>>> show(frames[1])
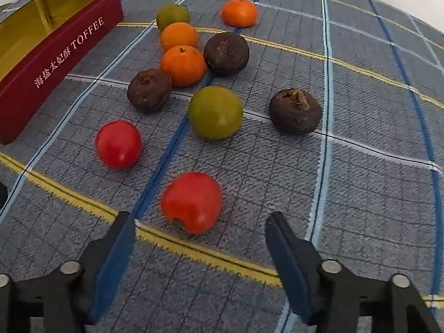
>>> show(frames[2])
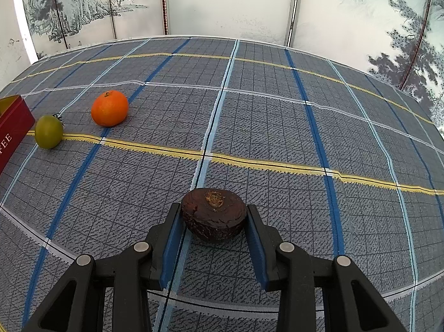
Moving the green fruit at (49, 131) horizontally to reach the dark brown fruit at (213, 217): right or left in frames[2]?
right

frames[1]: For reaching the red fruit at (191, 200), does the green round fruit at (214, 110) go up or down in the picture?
down

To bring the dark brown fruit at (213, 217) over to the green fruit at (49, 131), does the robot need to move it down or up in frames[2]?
up

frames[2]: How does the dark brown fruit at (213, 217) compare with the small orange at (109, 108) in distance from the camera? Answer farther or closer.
closer

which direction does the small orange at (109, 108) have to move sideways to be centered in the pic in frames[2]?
right

